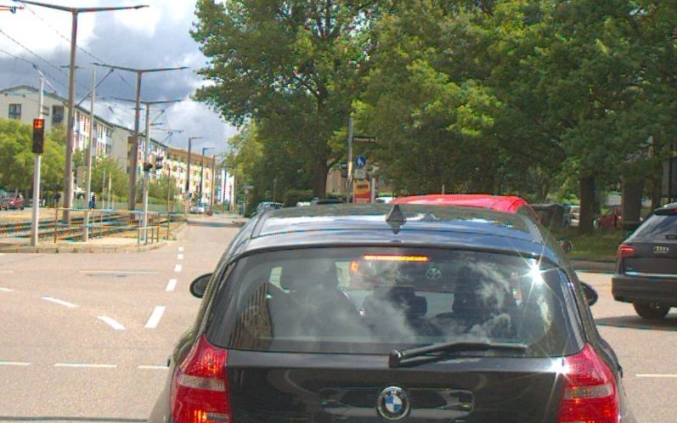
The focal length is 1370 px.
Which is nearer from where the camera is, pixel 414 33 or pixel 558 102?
pixel 558 102

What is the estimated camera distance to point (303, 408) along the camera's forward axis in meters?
4.21

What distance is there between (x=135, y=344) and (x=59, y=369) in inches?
77.1

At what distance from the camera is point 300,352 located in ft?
13.8

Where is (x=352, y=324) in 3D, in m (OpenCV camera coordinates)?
(0.05, 0.38, 4.85)

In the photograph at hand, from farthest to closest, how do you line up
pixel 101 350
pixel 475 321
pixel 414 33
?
pixel 414 33, pixel 101 350, pixel 475 321

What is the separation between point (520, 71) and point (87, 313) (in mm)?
30092

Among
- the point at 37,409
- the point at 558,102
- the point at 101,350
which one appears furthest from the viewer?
the point at 558,102

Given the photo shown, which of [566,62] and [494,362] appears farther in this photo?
[566,62]

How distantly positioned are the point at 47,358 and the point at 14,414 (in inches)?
115

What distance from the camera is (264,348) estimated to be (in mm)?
4290

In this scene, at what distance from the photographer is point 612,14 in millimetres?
38412

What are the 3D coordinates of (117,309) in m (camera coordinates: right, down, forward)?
(-2.71, 1.14, 16.84)

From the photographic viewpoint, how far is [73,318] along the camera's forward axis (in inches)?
607

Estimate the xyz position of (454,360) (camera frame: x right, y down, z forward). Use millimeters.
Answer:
(346, 424, 4094)

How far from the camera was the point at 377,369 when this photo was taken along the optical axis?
4013 millimetres

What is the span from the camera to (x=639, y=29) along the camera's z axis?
4383 cm

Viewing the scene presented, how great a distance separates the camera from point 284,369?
4.20 meters

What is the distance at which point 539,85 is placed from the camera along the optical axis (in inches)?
1690

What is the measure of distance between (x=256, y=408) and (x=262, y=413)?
3 centimetres

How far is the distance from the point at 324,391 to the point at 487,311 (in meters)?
0.84

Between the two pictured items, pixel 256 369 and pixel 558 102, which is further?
pixel 558 102

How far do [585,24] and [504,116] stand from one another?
185 inches
